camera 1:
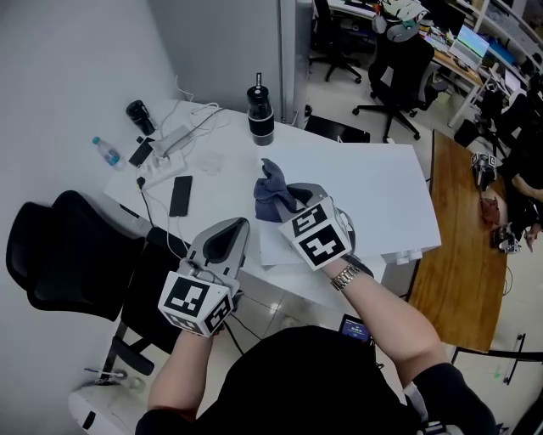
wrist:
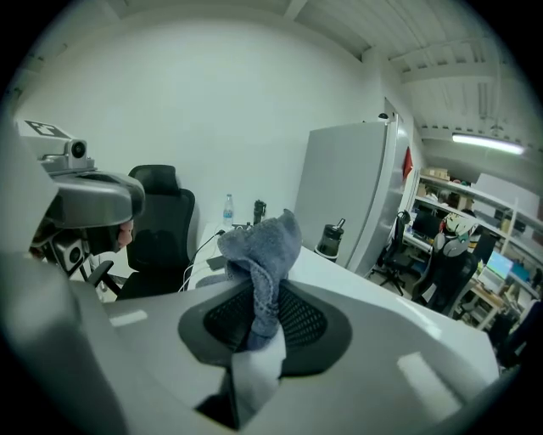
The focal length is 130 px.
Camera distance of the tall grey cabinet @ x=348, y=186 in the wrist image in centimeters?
about 56.2 cm
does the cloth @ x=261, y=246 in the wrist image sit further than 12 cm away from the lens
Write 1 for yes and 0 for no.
0
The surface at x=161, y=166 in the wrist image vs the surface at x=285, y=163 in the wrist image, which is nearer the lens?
the surface at x=161, y=166 in the wrist image
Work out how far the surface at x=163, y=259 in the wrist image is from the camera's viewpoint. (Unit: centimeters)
about 70.8 cm
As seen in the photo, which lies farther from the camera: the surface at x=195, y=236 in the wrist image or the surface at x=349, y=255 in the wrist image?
the surface at x=195, y=236 in the wrist image
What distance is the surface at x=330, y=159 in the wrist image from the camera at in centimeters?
about 64.4 cm
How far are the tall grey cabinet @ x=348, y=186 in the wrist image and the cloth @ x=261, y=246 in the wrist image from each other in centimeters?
about 62.9 cm
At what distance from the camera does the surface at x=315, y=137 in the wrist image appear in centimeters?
about 72.2 cm
